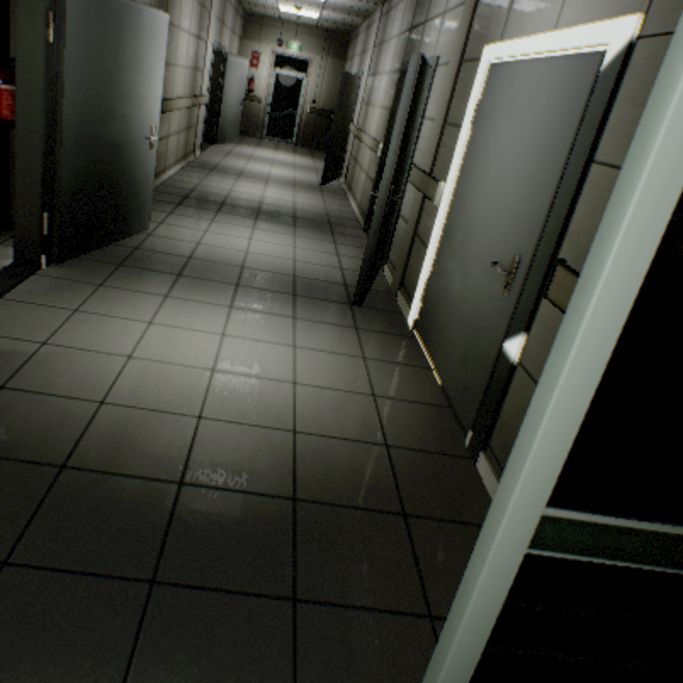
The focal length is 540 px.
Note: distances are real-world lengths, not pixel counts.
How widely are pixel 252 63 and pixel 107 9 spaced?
12361mm

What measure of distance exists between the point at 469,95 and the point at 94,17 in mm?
2815

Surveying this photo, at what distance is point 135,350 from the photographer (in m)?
3.27

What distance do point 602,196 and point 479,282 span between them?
112 centimetres

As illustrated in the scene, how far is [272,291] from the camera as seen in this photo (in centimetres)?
466

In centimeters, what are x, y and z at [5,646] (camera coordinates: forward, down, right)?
(163, 89, -99)

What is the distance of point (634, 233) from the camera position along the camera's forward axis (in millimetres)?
933

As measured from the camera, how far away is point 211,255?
16.9ft

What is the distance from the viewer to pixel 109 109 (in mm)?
4110

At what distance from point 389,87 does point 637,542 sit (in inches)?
285

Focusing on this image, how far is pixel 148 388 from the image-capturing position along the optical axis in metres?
2.95

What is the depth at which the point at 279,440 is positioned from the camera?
281cm

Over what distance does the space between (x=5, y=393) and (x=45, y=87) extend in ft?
7.23

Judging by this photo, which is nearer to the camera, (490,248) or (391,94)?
(490,248)

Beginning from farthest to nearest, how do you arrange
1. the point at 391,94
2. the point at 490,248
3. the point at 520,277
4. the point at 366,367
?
the point at 391,94 → the point at 366,367 → the point at 490,248 → the point at 520,277

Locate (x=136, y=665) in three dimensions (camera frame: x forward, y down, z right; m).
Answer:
(1.68, 0.95, -0.62)

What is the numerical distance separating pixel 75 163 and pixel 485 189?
300 cm

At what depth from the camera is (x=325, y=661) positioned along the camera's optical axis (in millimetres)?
1849

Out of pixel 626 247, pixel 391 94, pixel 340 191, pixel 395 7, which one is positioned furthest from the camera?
pixel 340 191

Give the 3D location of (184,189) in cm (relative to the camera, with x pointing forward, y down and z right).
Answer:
(752, -221, -228)

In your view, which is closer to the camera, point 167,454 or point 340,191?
point 167,454

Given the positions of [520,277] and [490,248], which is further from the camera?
[490,248]

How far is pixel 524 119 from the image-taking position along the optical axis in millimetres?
3018
